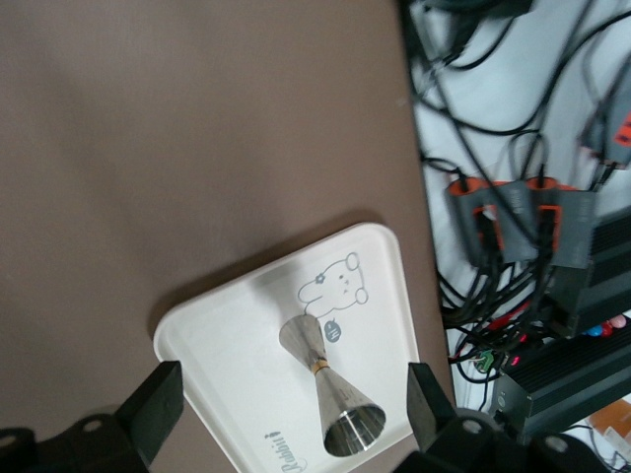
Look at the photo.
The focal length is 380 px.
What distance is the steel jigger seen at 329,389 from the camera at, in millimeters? I'd estimate 268 millimeters.
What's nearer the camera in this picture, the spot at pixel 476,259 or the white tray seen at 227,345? The nearer one is the white tray seen at 227,345.
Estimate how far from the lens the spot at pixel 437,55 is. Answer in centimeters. 30.4 centimeters or so.
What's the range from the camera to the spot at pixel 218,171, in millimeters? Around 275 millimeters.
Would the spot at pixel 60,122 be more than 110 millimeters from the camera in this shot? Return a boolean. true
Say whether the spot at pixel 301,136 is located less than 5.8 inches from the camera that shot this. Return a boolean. false
